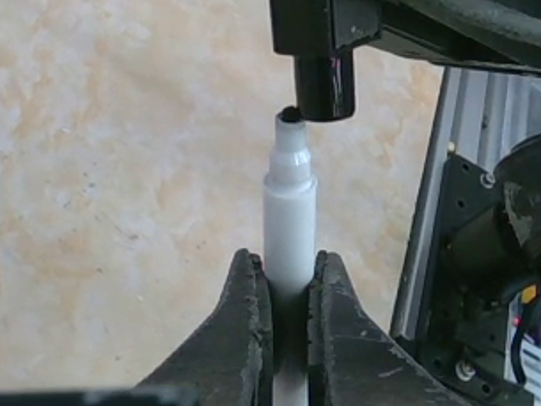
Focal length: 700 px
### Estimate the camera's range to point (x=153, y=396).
~3.6 cm.

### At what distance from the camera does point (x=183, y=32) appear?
~50.8 cm.

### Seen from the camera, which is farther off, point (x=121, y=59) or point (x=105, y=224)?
Point (x=121, y=59).

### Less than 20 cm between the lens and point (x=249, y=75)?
No.

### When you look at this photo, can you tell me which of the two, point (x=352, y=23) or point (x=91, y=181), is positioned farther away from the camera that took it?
Point (x=91, y=181).

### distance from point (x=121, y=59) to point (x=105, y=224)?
~12.6 cm.

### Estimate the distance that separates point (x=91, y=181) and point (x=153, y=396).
~39.6 cm.

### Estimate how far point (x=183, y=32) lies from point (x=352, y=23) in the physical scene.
~43.5 cm.

